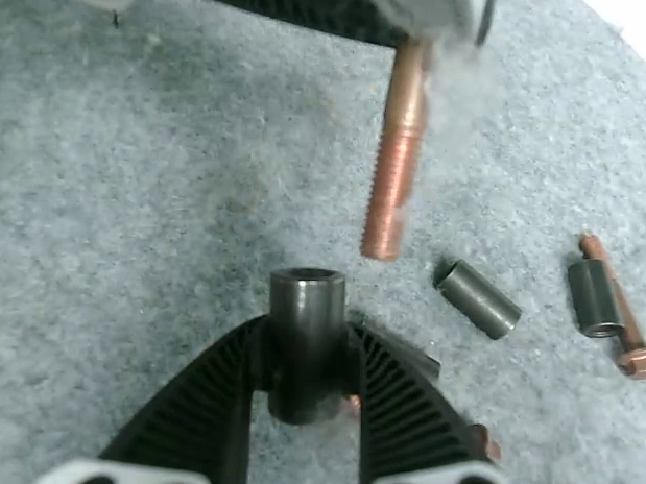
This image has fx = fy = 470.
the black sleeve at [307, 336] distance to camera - 11.4 centimeters.
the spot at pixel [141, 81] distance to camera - 21.2 centimeters.
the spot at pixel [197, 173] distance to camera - 19.6 centimeters.
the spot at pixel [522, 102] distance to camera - 29.2 centimeters.
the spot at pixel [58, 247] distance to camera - 16.6 centimeters.
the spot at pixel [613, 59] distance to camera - 35.8 centimeters.
